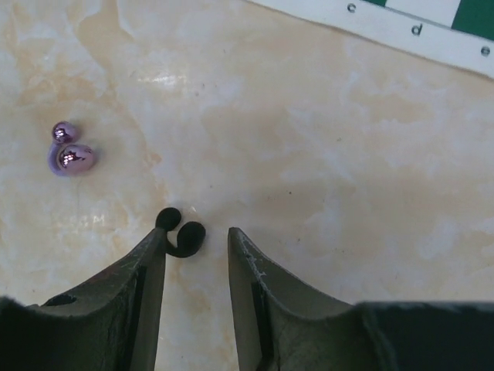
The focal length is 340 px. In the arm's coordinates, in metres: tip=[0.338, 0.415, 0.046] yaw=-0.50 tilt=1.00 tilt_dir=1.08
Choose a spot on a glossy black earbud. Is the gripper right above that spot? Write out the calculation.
Glossy black earbud: pixel (184, 234)
Where the gripper would land: (198, 233)
Offset right in the image: about -0.008 m
Offset up in the image: about -0.001 m
Image right, in the arm's axes = (cos(yaw), sin(yaw)) = (cos(-0.50), sin(-0.50)) = (0.878, -0.479)
Image up, in the arm's axes = (-sin(yaw), cos(yaw)) = (0.479, 0.878)
Move = offset right * image right + offset up * image up = -0.008 * (0.878, -0.479) + (-0.001) * (0.479, 0.878) = (-0.008, 0.003) m
New position = tip + move = (0.338, 0.415) + (-0.008, 0.003) = (0.330, 0.418) m
Distance to move = sqrt((-0.008)^2 + 0.003^2) = 0.009 m
Lined up (within 0.02 m)? 0.009 < 0.02, so yes
